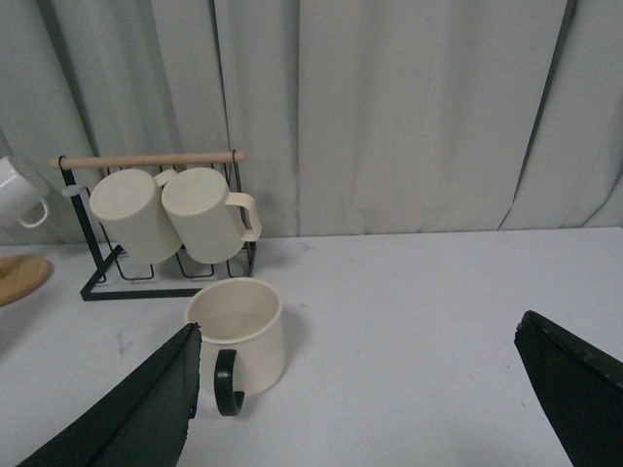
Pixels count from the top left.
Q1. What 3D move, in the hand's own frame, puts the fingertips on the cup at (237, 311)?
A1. Left 93 mm; down 220 mm; forward 259 mm

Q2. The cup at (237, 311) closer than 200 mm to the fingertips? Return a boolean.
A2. False

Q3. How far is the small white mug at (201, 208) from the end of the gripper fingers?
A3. 353 mm

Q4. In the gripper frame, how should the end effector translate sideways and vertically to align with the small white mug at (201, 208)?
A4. Left 129 mm; down 115 mm

